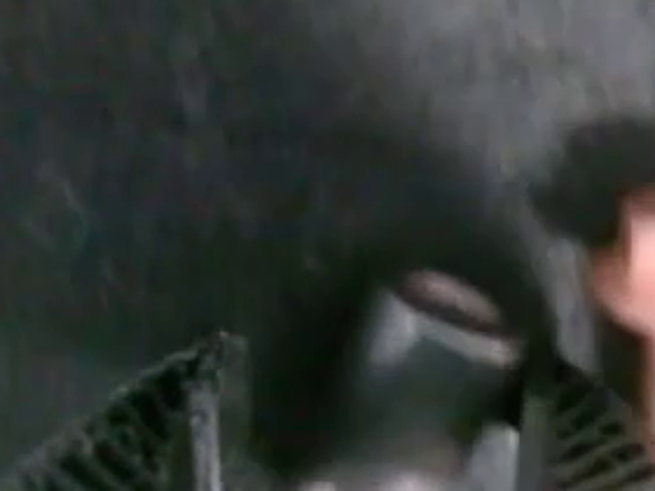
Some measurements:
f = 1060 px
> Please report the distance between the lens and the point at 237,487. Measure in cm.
Roughly 14.5 centimetres from the viewpoint.
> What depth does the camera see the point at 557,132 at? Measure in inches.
Estimated at 4.9 inches.
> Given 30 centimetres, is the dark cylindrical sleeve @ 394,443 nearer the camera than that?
yes
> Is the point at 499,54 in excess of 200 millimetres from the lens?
no
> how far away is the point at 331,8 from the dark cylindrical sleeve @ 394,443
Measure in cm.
About 5.2 centimetres, straight-line.
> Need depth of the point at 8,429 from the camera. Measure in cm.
The depth is 14.7 centimetres.
